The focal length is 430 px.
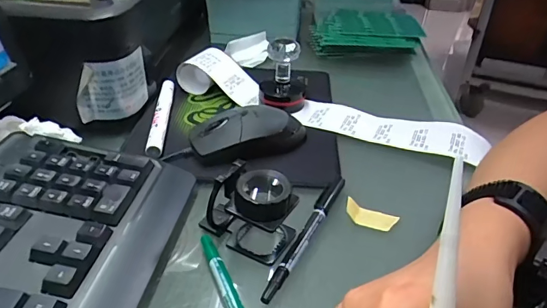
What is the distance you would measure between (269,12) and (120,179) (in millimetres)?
375

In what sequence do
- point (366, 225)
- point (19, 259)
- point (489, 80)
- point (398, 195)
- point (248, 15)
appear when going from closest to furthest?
point (19, 259)
point (366, 225)
point (398, 195)
point (248, 15)
point (489, 80)

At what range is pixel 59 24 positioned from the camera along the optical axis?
14.84 inches

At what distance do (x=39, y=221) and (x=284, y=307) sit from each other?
17.6 cm

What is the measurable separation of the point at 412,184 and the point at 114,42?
0.302 m

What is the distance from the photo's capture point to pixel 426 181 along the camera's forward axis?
39.4 cm

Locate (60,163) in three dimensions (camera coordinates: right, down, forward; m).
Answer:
(-0.167, 0.007, 0.340)

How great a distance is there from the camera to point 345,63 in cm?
63.0

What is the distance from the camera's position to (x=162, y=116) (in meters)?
0.453

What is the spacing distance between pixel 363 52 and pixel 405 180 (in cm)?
28.8

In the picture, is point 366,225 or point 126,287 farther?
point 366,225

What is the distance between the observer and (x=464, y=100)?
195.3cm

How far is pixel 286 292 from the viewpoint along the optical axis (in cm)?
29.0

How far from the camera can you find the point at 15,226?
0.940ft

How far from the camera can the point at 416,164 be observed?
41.5 cm

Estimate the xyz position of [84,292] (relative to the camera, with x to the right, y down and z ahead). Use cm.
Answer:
(-11.3, 8.3, 25.9)

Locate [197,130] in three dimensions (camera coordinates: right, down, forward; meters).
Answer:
(-0.072, -0.022, 0.413)

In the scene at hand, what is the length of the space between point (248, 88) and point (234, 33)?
0.564ft

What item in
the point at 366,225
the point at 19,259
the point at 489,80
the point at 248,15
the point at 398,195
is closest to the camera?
the point at 19,259

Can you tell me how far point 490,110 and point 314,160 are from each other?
1787 millimetres

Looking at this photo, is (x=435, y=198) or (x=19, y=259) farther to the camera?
(x=435, y=198)

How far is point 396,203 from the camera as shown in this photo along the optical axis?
0.372 meters
